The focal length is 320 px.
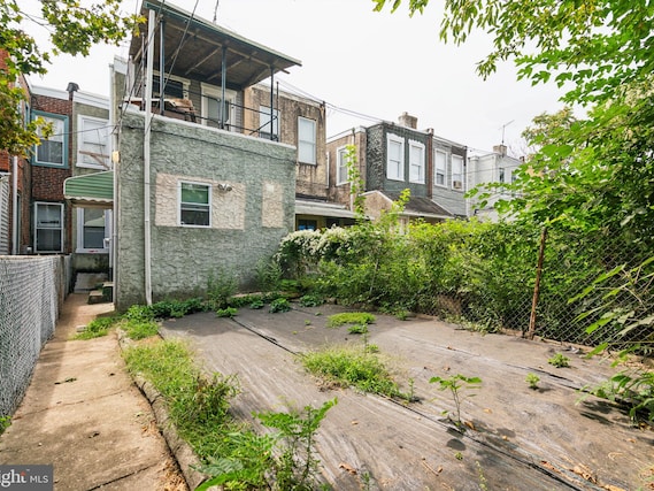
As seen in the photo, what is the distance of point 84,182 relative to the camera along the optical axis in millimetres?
9170

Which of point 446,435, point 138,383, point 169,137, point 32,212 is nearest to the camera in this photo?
point 446,435

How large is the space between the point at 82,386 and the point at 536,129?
18370 millimetres

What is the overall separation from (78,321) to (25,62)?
4795 millimetres

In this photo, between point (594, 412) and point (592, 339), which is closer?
point (594, 412)

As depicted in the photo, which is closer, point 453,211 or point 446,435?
point 446,435

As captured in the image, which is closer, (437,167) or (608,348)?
(608,348)

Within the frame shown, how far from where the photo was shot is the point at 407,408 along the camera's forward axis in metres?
2.55

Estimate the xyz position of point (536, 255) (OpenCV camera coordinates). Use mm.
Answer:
(2985, 148, 4366)

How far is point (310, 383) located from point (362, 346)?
1.19m

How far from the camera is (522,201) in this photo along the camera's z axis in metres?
3.55

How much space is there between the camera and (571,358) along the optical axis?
11.3 feet

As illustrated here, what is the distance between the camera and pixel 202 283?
8230 mm

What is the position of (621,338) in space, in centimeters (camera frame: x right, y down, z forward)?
(337, 107, 346)

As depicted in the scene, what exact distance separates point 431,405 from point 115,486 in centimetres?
225

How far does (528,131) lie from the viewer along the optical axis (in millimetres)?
15280

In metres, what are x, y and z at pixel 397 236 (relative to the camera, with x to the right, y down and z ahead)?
(1.50, -0.19, 6.63)

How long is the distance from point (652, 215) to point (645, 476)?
92.5 inches

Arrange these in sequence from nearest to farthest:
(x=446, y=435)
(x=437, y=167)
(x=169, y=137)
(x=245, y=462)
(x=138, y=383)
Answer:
1. (x=245, y=462)
2. (x=446, y=435)
3. (x=138, y=383)
4. (x=169, y=137)
5. (x=437, y=167)

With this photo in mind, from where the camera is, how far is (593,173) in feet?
10.3

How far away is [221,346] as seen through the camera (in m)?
4.57

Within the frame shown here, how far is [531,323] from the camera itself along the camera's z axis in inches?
166

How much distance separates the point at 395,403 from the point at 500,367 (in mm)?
1439
